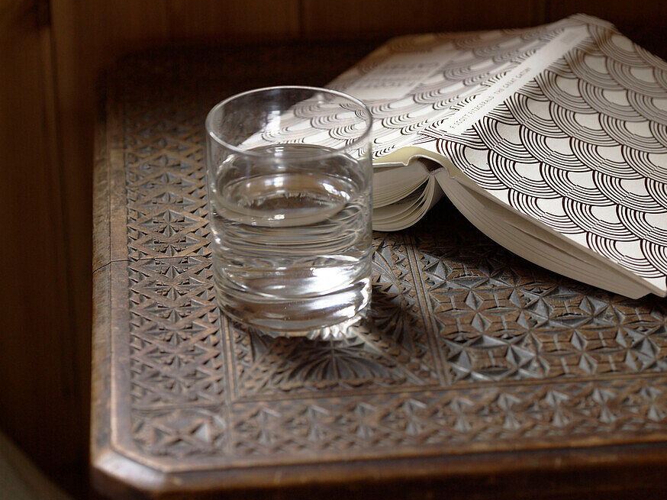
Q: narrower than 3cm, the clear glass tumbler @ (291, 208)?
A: no
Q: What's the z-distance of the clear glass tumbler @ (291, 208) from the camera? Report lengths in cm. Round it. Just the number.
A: 63
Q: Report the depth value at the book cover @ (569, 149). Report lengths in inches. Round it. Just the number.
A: 27
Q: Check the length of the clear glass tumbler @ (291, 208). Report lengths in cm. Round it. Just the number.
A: 11
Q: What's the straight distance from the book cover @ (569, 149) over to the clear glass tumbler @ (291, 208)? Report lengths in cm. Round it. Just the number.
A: 15
